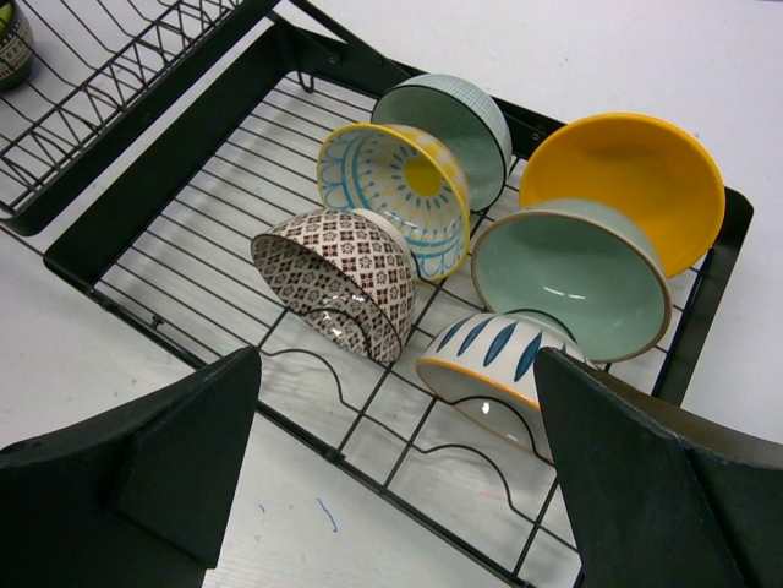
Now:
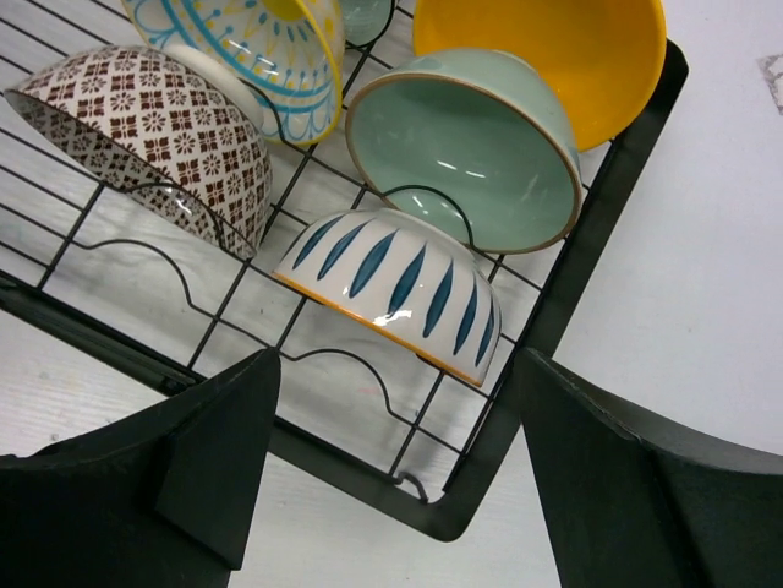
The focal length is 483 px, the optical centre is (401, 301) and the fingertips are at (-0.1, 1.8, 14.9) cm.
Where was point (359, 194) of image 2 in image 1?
[481, 312]
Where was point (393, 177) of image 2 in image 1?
[507, 302]
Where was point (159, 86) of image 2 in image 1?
[351, 228]
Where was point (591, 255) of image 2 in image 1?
[689, 363]
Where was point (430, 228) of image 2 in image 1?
[544, 325]
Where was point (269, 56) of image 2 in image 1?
[411, 221]
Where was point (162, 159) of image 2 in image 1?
[351, 270]
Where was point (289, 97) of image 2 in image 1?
[425, 247]
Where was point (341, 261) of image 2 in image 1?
[476, 342]
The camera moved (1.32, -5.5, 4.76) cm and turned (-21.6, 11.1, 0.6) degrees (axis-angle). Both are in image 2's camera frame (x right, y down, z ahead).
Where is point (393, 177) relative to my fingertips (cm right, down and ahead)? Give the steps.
Same point in image 1: (507, 302)
Lens distortion: small
Corrected for the turn = (507, 302) rotated by (21.6, -11.1, -0.6) degrees = (414, 112)
Disparity in y = 112 - 177 = -65 px
Pixels from centre = 112 - 301 = -189 px
Depth = (focal length * move down - pixels from centre * move ahead) / disparity = (483 * (-5.5) - (-189) * 4.76) / (-65) = (-2656.5 - (-899.64)) / (-65) = -1756.86 / (-65) = 27.0 cm
Right of the camera = (x - centre x) * depth / focal length = (393 - 401) * 27.0 / 483 = -0.4 cm
Down from the camera = (y - centre y) * depth / focal length = (177 - 301) * 27.0 / 483 = -6.9 cm
From the fingertips = (right, down, depth) - fingertips = (-0.4, -6.9, 27.0) - (-0.1, 1.8, 14.9) = (-0.3, -8.7, 12.1) cm
Between the fingers? no
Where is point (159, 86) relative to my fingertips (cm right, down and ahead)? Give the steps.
Same point in image 1: (351, 228)
Lens distortion: small
Corrected for the turn = (351, 228) rotated by (21.6, -11.1, -0.6) degrees = (235, 12)
Disparity in x = 235 - 159 = 76 px
Pixels from centre = 235 - 401 = -166 px
Depth = (focal length * move right - pixels from centre * move ahead) / disparity = (483 * 1.32 - (-166) * 4.76) / 76 = (637.56 - (-790.16)) / 76 = 1427.72 / 76 = 18.8 cm
Right of the camera: about -9.5 cm
Down from the camera: about -8.5 cm
From the fingertips = (right, down, depth) - fingertips = (-9.5, -8.5, 18.8) - (-0.1, 1.8, 14.9) = (-9.4, -10.3, 3.9) cm
Between the fingers? no
